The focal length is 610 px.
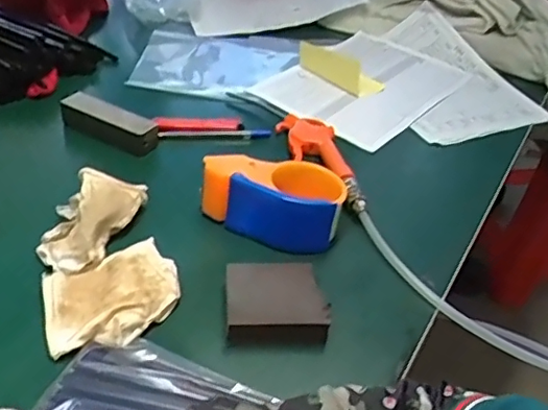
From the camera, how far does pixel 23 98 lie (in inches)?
30.38

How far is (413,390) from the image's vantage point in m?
0.336

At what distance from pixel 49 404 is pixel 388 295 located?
30.0 centimetres

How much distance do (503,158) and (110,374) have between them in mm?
671

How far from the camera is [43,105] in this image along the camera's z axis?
79.6cm

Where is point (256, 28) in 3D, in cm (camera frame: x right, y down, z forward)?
(-3.1, -31.1, 106.6)

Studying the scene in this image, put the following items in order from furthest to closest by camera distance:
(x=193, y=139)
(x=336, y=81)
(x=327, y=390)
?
1. (x=336, y=81)
2. (x=193, y=139)
3. (x=327, y=390)

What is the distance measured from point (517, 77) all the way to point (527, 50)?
0.057 metres

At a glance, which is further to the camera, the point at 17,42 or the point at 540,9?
the point at 540,9

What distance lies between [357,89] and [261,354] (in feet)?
1.687

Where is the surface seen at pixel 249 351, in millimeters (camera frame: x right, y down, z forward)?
(-20, 119, 496)

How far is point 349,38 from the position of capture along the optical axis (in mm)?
1054

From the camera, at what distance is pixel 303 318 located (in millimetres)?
488

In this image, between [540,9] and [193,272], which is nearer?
[193,272]

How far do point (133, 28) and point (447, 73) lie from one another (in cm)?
53.1

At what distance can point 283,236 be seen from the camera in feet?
1.932

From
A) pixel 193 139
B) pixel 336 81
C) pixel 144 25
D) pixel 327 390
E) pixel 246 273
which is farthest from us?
pixel 144 25

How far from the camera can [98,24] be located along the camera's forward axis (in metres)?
1.094

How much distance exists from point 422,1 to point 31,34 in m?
0.689

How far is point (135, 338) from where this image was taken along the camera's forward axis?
0.486 meters

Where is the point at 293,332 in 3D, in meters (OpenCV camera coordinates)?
(0.016, 0.102, 0.487)

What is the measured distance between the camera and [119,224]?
22.49 inches

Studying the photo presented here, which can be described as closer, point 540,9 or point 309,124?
point 309,124
